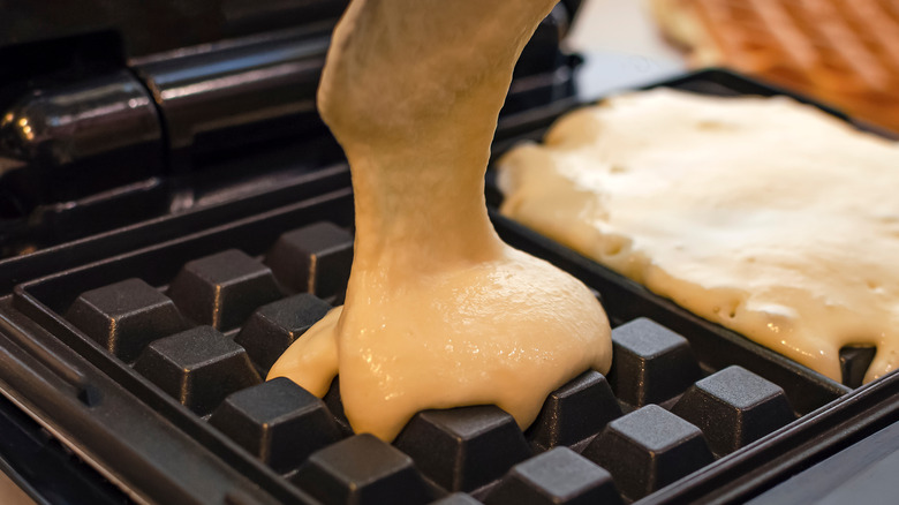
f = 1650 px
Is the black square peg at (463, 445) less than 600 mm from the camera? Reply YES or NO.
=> YES
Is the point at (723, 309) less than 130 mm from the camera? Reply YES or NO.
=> NO
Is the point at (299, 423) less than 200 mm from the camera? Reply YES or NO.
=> NO
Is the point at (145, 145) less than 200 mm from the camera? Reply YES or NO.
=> NO
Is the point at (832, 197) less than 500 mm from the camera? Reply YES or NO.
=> YES
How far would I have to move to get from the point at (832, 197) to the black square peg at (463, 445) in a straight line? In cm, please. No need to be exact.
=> Estimated: 12 cm.
